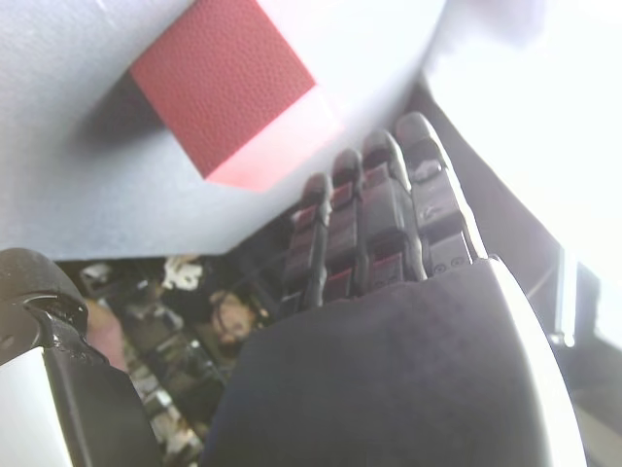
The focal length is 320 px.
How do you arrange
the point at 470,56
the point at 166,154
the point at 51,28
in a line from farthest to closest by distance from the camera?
1. the point at 470,56
2. the point at 166,154
3. the point at 51,28

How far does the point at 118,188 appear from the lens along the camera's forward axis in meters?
0.34

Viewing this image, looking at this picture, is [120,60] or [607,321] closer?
[120,60]

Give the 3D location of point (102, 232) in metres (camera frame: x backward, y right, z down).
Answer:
(-0.389, -0.281, -0.020)

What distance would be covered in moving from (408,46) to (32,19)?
0.51 metres

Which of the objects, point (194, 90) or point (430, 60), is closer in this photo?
point (194, 90)

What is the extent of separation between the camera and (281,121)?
21.2 cm

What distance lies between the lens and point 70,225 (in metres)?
0.34

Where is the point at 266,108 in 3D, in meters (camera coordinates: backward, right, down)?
(-0.206, -0.042, -0.090)

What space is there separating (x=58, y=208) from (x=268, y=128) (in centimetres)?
24.2

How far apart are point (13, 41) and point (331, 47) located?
301 millimetres

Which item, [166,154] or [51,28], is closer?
[51,28]

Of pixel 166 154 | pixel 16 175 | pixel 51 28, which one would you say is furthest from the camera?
pixel 166 154

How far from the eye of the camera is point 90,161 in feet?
0.92

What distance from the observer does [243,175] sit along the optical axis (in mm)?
250

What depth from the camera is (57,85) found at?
0.663ft

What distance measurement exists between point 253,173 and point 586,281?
0.66 meters

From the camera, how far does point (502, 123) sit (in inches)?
21.91

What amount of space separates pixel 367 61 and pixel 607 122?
34.3 cm

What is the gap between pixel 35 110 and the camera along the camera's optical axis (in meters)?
0.21

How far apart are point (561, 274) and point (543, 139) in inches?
9.57

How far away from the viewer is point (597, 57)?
392 millimetres

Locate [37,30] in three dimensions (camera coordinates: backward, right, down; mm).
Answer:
(-169, -163, -120)
